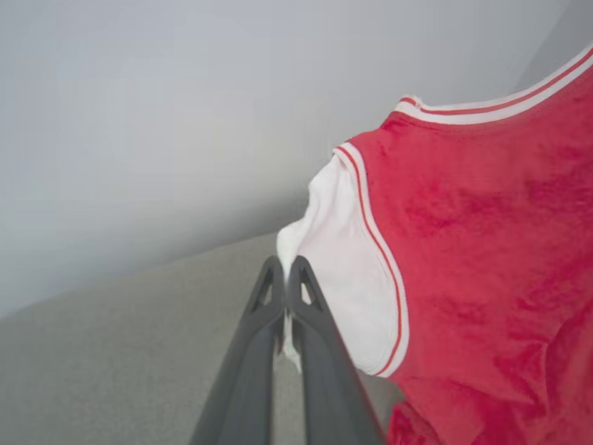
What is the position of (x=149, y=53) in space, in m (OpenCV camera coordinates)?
(-0.156, -0.180, 0.311)

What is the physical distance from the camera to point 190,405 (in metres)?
0.30

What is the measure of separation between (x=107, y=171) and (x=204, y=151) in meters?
0.14

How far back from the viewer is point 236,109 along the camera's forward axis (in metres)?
0.40

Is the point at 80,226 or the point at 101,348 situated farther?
the point at 80,226

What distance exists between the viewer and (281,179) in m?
0.54

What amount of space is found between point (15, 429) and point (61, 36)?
1.274 ft

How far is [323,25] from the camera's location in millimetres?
345

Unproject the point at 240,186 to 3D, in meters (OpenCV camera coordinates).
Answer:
(-0.097, -0.062, 0.527)

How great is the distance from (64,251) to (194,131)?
280 millimetres

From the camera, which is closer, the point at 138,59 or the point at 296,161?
the point at 138,59

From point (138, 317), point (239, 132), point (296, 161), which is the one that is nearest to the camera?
point (138, 317)

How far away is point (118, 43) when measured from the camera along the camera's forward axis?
0.29 m

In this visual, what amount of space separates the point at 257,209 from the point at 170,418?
14.76 inches

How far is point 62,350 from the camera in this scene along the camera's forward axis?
327mm

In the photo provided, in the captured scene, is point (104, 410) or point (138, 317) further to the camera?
point (138, 317)

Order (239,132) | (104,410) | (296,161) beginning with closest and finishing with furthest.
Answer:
(104,410)
(239,132)
(296,161)

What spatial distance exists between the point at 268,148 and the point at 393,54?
22.0 centimetres

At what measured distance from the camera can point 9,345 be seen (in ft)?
1.08

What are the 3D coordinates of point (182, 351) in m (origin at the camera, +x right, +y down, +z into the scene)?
(-0.122, 0.139, 0.327)

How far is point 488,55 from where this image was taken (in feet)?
1.51

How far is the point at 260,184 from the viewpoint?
537mm

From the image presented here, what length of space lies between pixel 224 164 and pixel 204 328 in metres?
0.25
